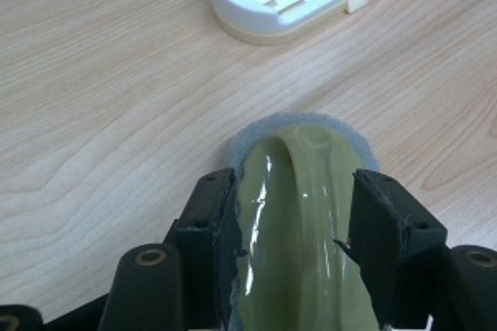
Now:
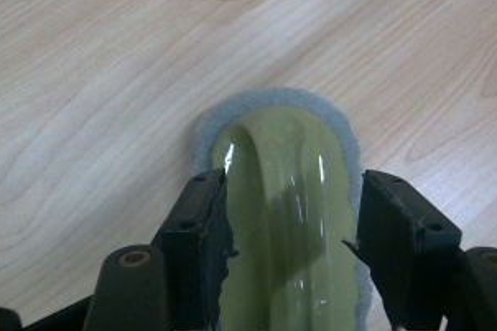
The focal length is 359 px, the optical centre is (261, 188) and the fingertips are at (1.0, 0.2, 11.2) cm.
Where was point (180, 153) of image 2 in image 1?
[211, 170]
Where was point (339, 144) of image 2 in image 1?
[363, 160]
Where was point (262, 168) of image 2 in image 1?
[296, 177]
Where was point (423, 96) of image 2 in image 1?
[436, 132]
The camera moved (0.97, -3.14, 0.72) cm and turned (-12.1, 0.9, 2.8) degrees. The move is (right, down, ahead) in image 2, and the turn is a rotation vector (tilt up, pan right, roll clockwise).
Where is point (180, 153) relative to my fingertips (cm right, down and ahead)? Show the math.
In image 1: (211, 170)
Lens distortion: small
Corrected for the turn = (211, 170) rotated by (12.1, -0.9, -2.8) degrees = (201, 95)
Disparity in y = 95 - 153 = -58 px
Pixels from centre = 95 - 188 = -93 px
Depth = (focal length * move down - pixels from centre * move ahead) / disparity = (359 * (-3.14) - (-93) * 0.72) / (-58) = (-1127.26 - (-66.96)) / (-58) = -1060.3 / (-58) = 18.3 cm
Right of the camera = (x - centre x) * depth / focal length = (180 - 261) * 18.3 / 359 = -4.1 cm
Down from the camera = (y - centre y) * depth / focal length = (153 - 188) * 18.3 / 359 = -1.8 cm
From the fingertips = (right, down, depth) - fingertips = (-4.1, -1.8, 18.3) - (1.0, 0.2, 11.2) = (-5.1, -2.0, 7.1) cm
Would closing now pinch that exact spot? no
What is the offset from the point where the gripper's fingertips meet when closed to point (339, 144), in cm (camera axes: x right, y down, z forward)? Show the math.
In image 1: (363, 160)
Lens distortion: small
Corrected for the turn = (363, 160) rotated by (12.1, -0.9, -2.8) degrees = (358, 76)
Disparity in y = 76 - 144 = -68 px
Pixels from centre = 76 - 188 = -112 px
Depth = (focal length * move down - pixels from centre * move ahead) / disparity = (359 * (-3.14) - (-112) * 0.72) / (-68) = (-1127.26 - (-80.64)) / (-68) = -1046.62 / (-68) = 15.4 cm
Right of the camera = (x - centre x) * depth / focal length = (339 - 261) * 15.4 / 359 = 3.3 cm
Down from the camera = (y - centre y) * depth / focal length = (144 - 188) * 15.4 / 359 = -1.9 cm
From the fingertips = (right, down, depth) - fingertips = (3.3, -1.9, 15.4) - (1.0, 0.2, 11.2) = (2.3, -2.1, 4.2) cm
Would closing now pinch that exact spot? no
